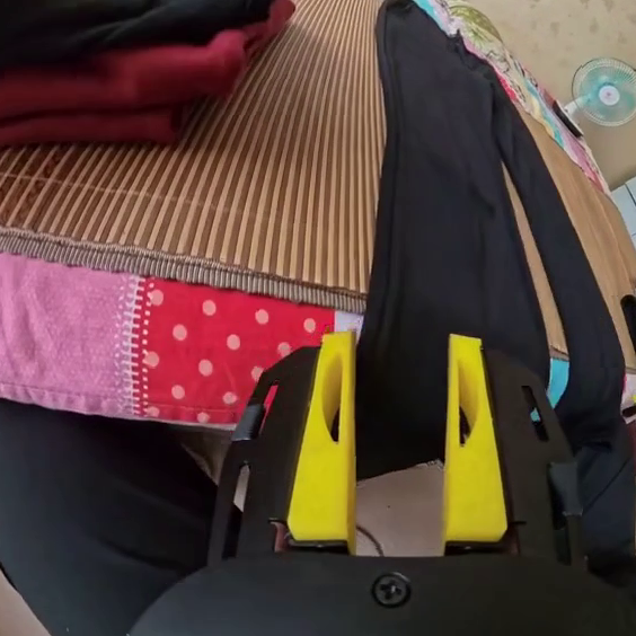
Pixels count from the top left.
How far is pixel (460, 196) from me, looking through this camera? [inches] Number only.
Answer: 14.1
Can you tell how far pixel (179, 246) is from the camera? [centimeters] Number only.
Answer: 20.4
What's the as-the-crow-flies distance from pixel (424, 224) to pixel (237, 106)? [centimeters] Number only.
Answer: 22.2
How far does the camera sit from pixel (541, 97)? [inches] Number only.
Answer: 45.2
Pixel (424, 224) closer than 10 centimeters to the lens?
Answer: no
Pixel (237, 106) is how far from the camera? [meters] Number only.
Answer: 0.274
